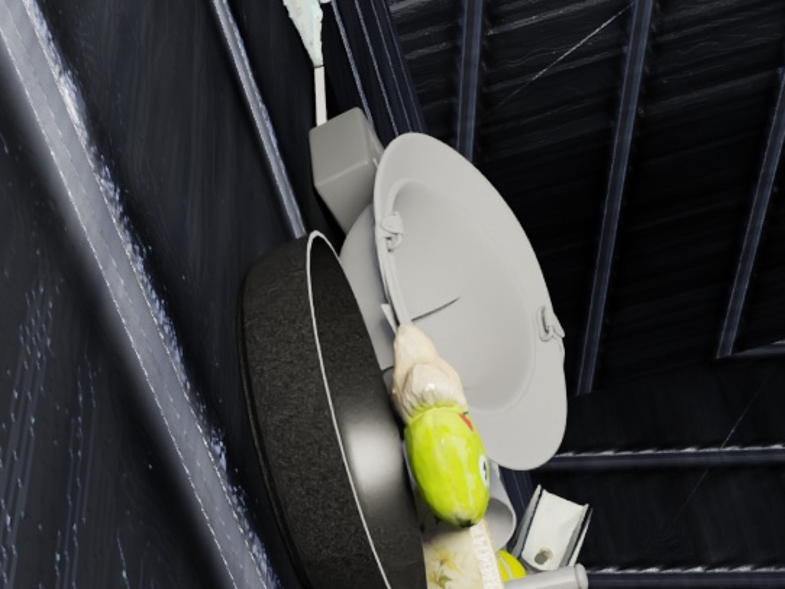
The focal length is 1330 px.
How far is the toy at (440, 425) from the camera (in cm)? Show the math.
Endpoints: (407, 322), (467, 527)
True size ≈ 12.0 cm
Size in pixels = sqrt((467 - 407)^2 + (527 - 322)^2) = 214 px
Depth = focal length * true size / size in pixels = 1330 * 12.0 / 214 = 74.6 cm
